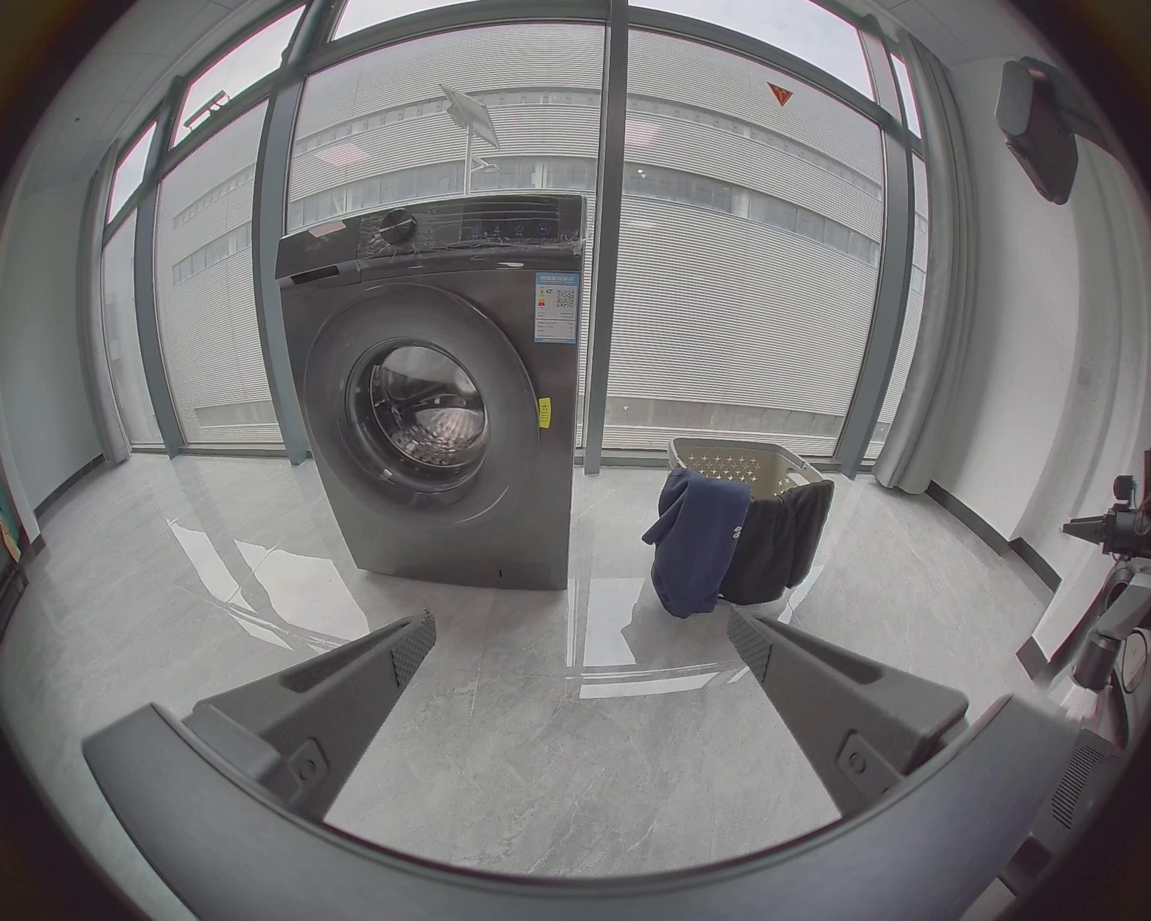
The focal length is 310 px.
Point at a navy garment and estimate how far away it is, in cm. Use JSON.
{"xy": [693, 535], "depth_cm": 60.5}
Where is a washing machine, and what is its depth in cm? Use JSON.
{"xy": [433, 318], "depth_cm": 43.6}
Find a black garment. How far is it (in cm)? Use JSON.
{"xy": [781, 532], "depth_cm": 60.9}
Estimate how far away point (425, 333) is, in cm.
45.2
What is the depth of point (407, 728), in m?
0.427
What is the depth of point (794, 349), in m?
1.254
